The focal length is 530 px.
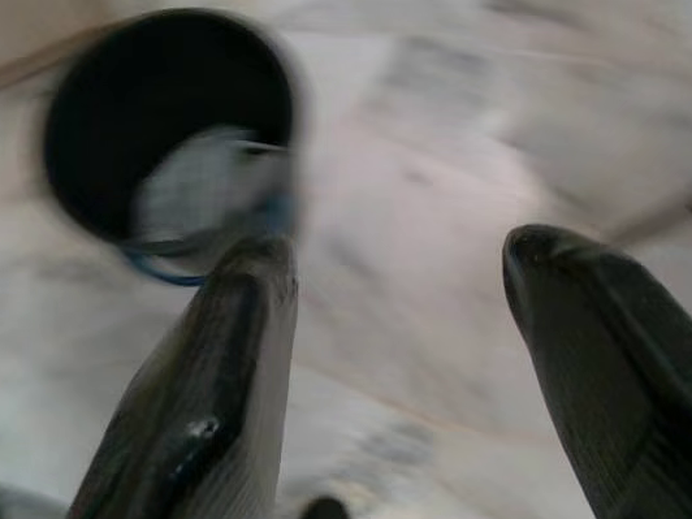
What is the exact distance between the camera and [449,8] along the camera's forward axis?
0.871 m

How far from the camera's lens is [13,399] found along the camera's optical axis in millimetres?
812

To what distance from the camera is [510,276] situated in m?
0.100

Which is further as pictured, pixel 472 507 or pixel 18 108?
pixel 18 108

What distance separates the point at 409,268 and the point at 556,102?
0.362 meters

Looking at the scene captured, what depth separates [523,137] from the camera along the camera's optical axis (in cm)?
82.9

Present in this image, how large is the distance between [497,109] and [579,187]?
0.178 meters

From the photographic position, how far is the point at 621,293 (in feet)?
0.221

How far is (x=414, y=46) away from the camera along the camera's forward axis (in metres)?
0.863

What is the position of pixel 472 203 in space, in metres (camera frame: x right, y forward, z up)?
(0.194, 0.816, 0.087)

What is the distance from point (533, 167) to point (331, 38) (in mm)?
396

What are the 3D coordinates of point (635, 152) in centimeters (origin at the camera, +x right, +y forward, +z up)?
(45.3, 82.1, 16.8)

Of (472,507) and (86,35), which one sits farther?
(86,35)

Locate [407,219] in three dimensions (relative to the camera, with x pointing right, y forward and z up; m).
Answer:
(0.093, 0.815, 0.063)

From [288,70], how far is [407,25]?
0.410 m

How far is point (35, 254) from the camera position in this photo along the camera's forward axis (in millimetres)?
846

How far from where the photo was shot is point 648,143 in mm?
821

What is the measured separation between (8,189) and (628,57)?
104.0cm

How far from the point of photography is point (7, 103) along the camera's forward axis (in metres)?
0.901

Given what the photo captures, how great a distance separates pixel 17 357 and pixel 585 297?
3.075 feet
